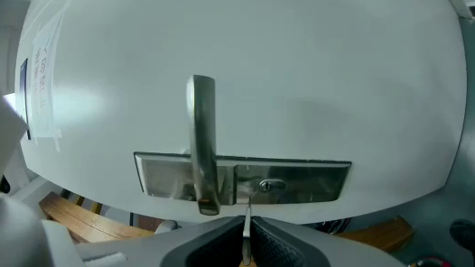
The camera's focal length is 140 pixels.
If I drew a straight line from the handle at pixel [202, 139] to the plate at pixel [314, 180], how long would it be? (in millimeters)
About 171 mm.
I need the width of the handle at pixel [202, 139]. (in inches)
Around 0.8 in, I'd say.
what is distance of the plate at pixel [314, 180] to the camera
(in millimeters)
The depth is 197 mm.
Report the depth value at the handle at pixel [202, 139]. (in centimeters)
10.2 cm, roughly.
